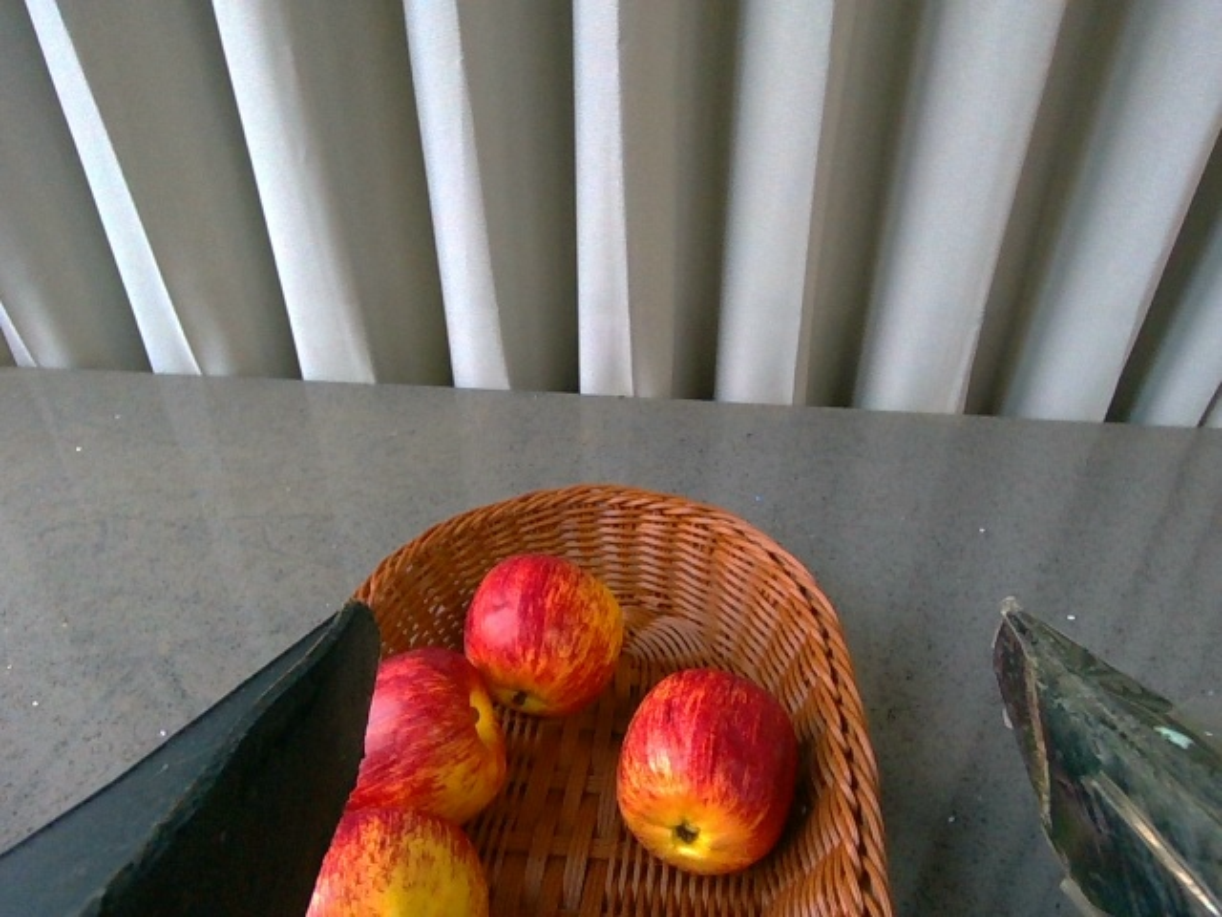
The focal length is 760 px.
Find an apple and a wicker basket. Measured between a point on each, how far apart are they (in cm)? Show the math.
Apple: at (707, 774), depth: about 27.2 cm
Wicker basket: at (707, 587), depth: about 42.0 cm
Gap in the image plane: about 4.8 cm
Depth gap = 42.0 - 27.2 = 14.8 cm
Total distance = sqrt(gap in the image plane^2 + depth gap^2) = sqrt(4.8^2 + 14.8^2) = 15.6 cm
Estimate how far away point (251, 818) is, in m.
0.070
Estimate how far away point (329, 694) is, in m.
0.084
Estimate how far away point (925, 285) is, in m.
0.610
